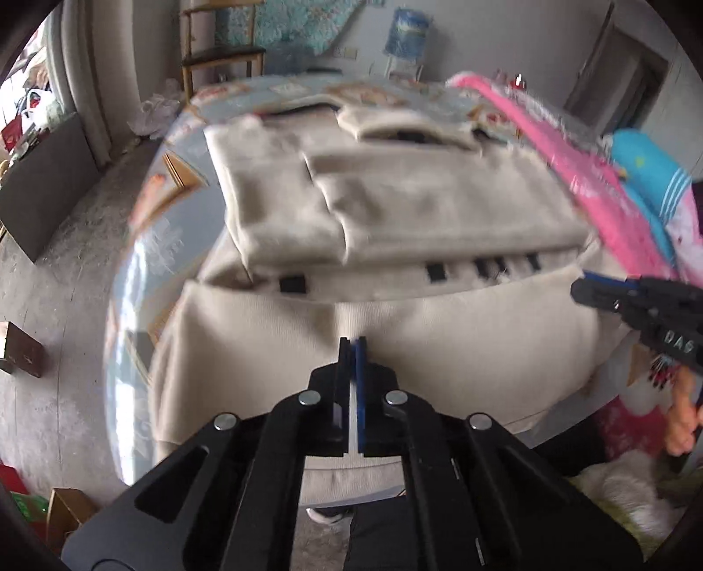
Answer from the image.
Work out how far the surface at (237, 75) is from the surface at (334, 341). In inches, please. No need to be exact. 79 inches
Find which of the surface at (498, 358) and the surface at (187, 124) lies farther from the camera. the surface at (187, 124)
What's the depth to the surface at (421, 130) in inches? No need to be exact. 13 inches
From where this photo was taken, how far away is the surface at (237, 75) in inches? No need to be exact. 52 inches
Is the surface at (330, 390) nearer the camera than the surface at (334, 341), or is it the reverse? the surface at (330, 390)
Range to the surface at (187, 96) in inches? No need to be exact. 34 inches
